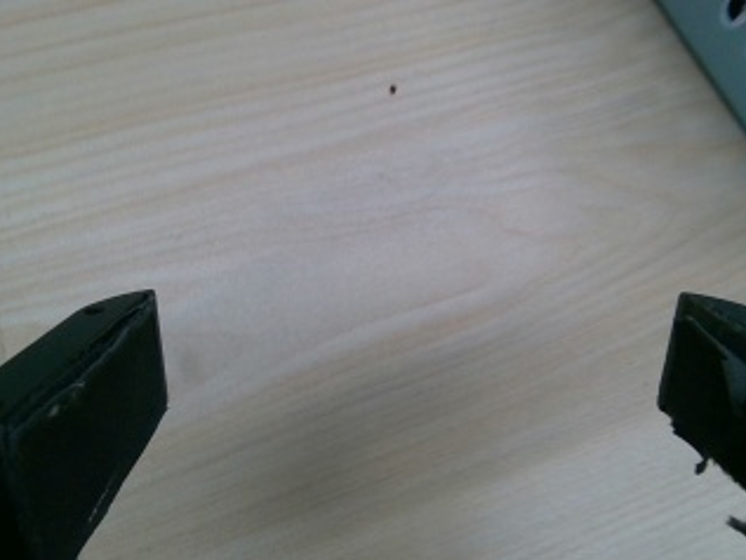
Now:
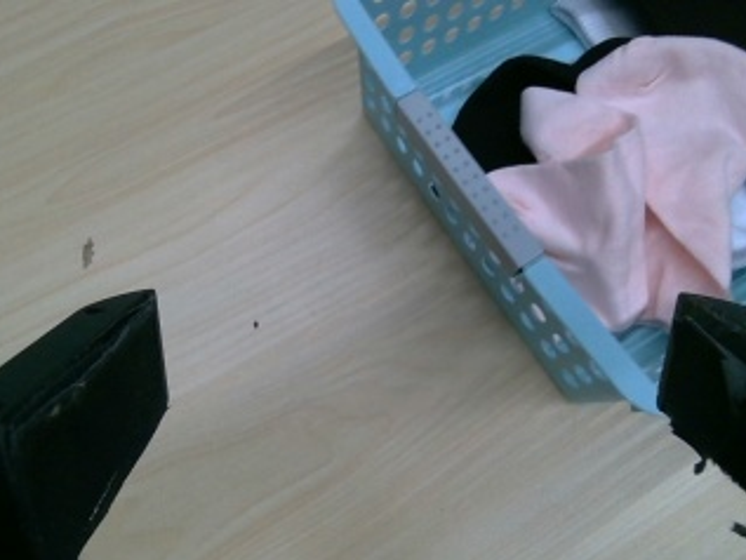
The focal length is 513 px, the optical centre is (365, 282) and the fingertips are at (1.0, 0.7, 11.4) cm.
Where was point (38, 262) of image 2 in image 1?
out of view
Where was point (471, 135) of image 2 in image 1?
out of view
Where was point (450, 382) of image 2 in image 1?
[667, 213]
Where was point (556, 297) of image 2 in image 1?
out of view
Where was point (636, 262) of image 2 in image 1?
out of view
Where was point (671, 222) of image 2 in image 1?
out of view
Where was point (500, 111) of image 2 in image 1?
out of view
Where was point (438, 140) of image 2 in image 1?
out of view
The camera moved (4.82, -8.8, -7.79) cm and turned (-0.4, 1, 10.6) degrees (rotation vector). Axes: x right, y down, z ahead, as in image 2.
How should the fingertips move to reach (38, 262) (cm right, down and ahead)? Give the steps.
Match in image 1: out of view, so can't triangulate
Estimated depth ≈ 26.2 cm
Right of the camera = (x − centre x) × depth ÷ focal length = (38 − 365) × 26.2 ÷ 513 = -16.7 cm
Down from the camera = (y − centre y) × depth ÷ focal length = (262 − 282) × 26.2 ÷ 513 = -1.0 cm
Offset = (right, down, depth) − fingertips = (-16.7, -1.0, 26.2) − (1.0, 0.7, 11.4) = (-17.7, -1.7, 14.8) cm
Between the fingers? no
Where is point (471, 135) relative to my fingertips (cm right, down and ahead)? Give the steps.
Match in image 1: out of view, so can't triangulate
Estimated depth ≈ 27.3 cm
Right of the camera = (x − centre x) × depth ÷ focal length = (471 − 365) × 27.3 ÷ 513 = 5.6 cm
Down from the camera = (y − centre y) × depth ÷ focal length = (135 − 282) × 27.3 ÷ 513 = -7.8 cm
Offset = (right, down, depth) − fingertips = (5.6, -7.8, 27.3) − (1.0, 0.7, 11.4) = (4.6, -8.5, 15.9) cm
Between the fingers? no
